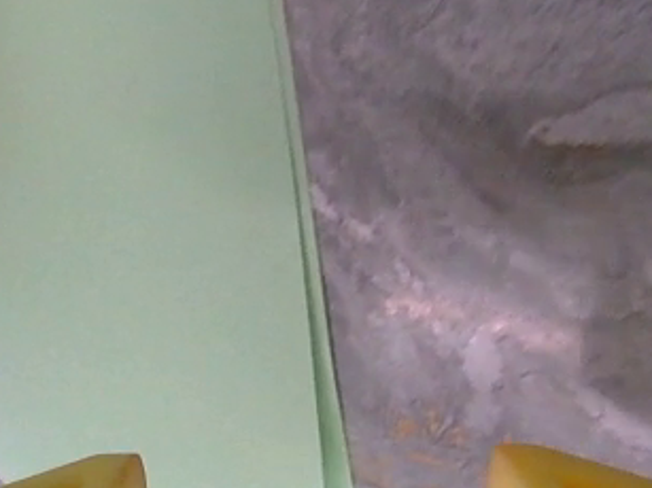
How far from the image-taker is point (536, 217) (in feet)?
0.329

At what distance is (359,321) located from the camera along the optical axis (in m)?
0.122

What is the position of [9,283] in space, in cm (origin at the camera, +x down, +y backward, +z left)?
(0.8, -17.1, 6.5)

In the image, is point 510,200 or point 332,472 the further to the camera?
point 332,472

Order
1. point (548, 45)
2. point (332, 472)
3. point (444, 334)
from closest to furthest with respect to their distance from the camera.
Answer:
1. point (548, 45)
2. point (444, 334)
3. point (332, 472)

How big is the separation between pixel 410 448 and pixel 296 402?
21 millimetres

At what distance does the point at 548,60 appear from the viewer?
9.2 centimetres

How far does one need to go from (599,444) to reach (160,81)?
3.17 inches

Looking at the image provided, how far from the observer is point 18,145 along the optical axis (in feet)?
0.499

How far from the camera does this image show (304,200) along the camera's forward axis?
0.119 meters

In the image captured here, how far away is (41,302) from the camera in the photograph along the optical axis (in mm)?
167

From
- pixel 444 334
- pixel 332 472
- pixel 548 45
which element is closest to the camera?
pixel 548 45

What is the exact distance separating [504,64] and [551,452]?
0.043 meters

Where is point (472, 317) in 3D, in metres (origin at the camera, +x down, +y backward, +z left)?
(0.009, -0.111, -0.019)

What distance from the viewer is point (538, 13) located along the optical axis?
0.295ft

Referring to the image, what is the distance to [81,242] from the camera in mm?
152

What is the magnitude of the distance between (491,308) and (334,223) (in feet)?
0.081

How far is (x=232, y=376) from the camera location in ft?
0.469

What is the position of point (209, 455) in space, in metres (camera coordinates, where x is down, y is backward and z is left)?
(0.039, -0.155, 0.021)

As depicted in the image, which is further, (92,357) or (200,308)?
(92,357)

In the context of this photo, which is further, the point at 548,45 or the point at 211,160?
the point at 211,160

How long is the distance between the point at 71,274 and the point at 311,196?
0.205 ft

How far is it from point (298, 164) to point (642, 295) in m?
0.048
